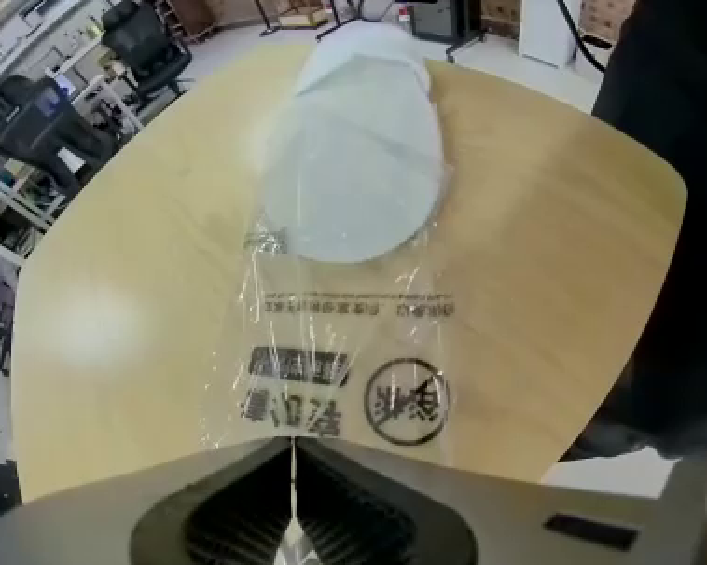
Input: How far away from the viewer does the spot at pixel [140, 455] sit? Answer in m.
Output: The camera is 0.123m from the spot at pixel [140, 455].
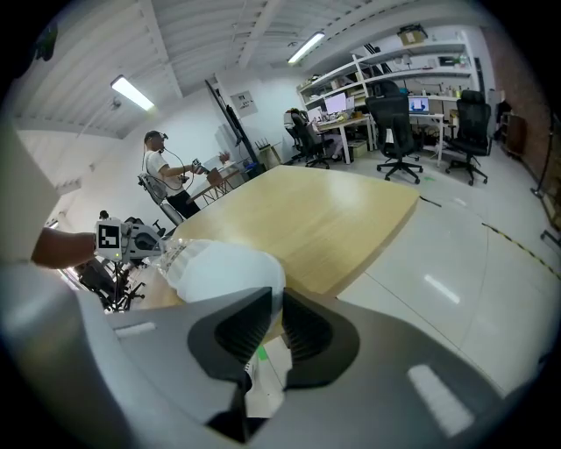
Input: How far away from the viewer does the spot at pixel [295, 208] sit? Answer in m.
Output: The camera is 0.271m from the spot at pixel [295, 208].
